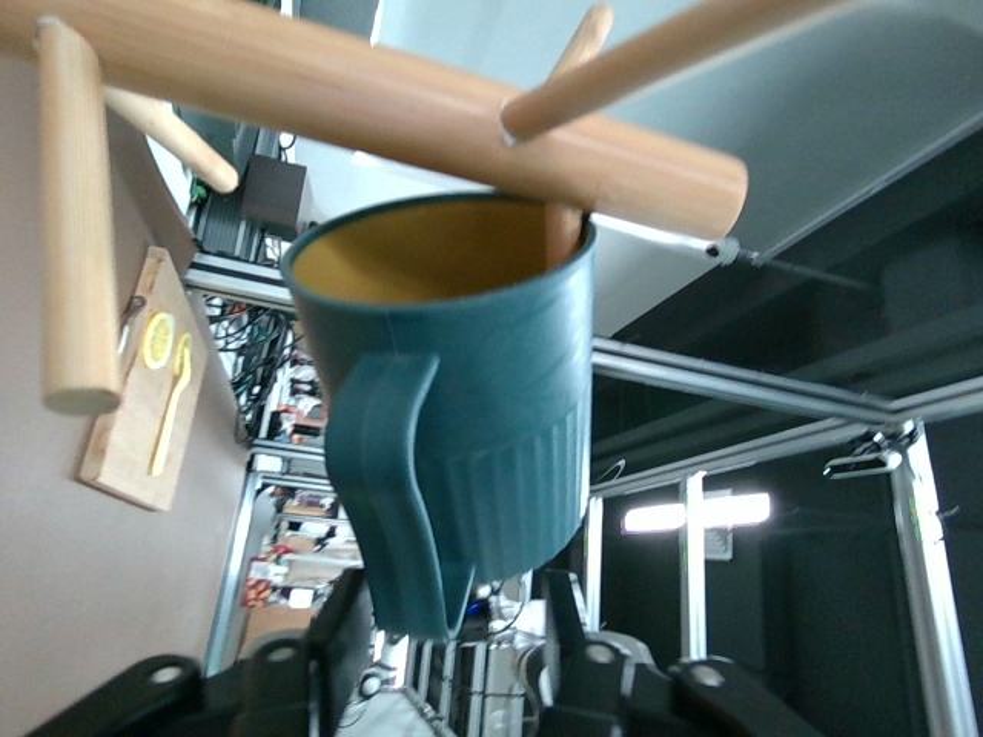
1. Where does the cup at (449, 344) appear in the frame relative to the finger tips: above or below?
above
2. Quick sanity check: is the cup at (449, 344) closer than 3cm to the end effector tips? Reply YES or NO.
NO
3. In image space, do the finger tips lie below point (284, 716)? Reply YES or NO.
NO
